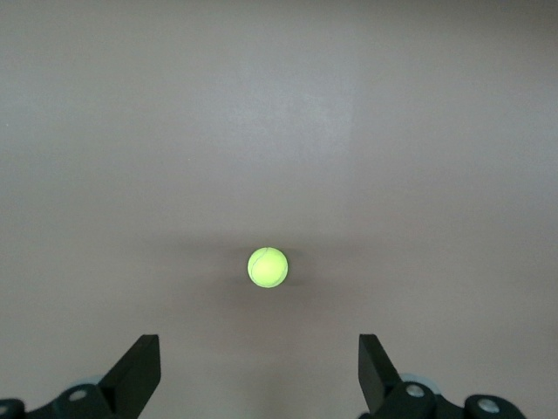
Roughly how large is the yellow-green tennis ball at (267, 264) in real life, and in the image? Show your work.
True size ≈ 6.4 cm
Edges: (267, 247), (267, 287)
Apparent size = 287 - 247 = 40 px
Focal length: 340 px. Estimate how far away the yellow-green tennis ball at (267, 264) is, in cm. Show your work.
Depth = focal length * true size / apparent size = 340 * 6.4 / 40 = 54.4 cm
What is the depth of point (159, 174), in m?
0.548
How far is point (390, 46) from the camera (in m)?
0.512
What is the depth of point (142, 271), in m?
0.573
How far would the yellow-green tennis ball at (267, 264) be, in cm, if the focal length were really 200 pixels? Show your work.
Depth = focal length * true size / apparent size = 200 * 6.4 / 40 = 32.0 cm
